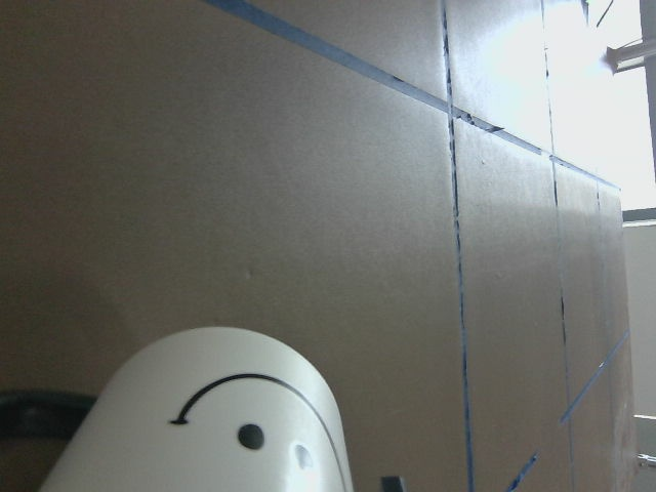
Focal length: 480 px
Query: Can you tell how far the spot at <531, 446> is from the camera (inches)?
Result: 22.9 inches
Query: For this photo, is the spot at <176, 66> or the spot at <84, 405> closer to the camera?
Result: the spot at <84, 405>
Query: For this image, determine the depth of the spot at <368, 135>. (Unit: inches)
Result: 13.1 inches
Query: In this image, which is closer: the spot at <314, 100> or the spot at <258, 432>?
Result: the spot at <258, 432>
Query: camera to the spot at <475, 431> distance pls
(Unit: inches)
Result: 17.8 inches
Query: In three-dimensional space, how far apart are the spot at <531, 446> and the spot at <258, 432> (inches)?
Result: 22.5 inches
